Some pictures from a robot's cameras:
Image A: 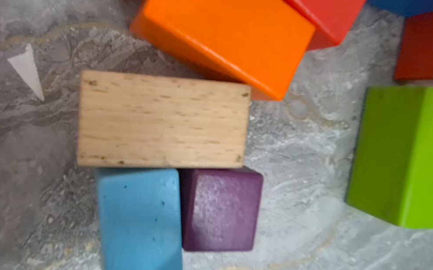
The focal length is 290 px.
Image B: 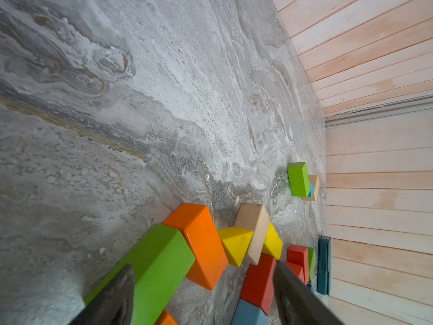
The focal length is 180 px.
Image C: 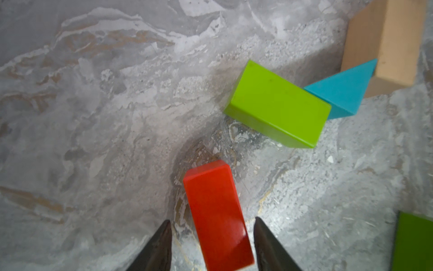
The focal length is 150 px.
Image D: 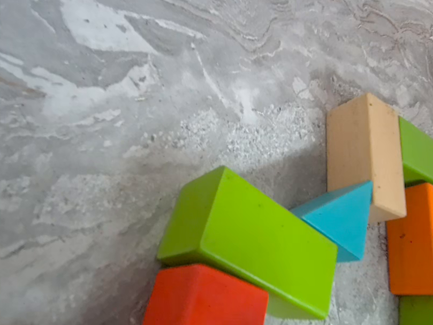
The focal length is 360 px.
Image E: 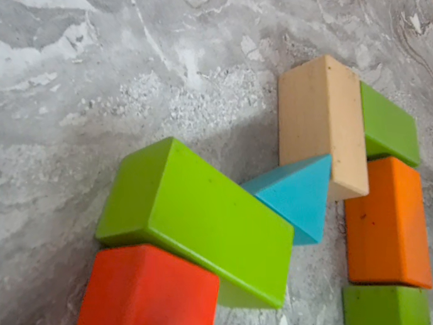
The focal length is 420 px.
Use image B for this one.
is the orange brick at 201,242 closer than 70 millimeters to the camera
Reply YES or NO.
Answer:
NO.
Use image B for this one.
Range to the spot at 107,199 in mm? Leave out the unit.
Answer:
112
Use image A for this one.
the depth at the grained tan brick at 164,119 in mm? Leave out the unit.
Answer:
95
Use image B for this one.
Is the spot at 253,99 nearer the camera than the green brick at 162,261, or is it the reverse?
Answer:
green brick at 162,261
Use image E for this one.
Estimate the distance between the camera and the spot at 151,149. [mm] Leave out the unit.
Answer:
130
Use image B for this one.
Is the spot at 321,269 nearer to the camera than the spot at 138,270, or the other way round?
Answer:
spot at 138,270
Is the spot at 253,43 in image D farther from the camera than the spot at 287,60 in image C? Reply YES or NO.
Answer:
YES.
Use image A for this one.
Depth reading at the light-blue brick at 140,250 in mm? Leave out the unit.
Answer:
99
